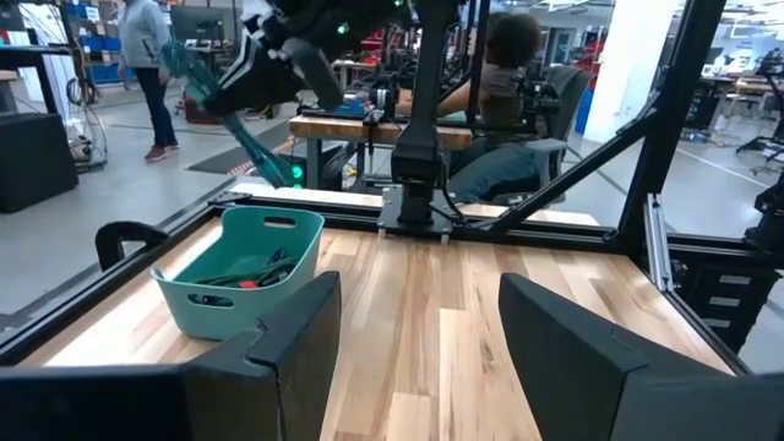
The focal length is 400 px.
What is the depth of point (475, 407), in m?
0.362
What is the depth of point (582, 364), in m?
0.069
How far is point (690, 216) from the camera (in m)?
2.639
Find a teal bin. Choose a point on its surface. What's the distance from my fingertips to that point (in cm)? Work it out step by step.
Where the fingertips would meet: at (431, 293), depth ≈ 11.0 cm
Teal bin: at (240, 272), depth ≈ 53.5 cm
Ahead = object depth − fingertip depth = 53.5 − 11.0 = 42.5 cm
Right of the fingertips ≈ -21.8 cm
Down from the fingertips ≈ 4.7 cm
Straight-line distance = √(ahead² + right² + down²) = √(42.5² + (-21.8)² + 4.7²) = 48.0 cm
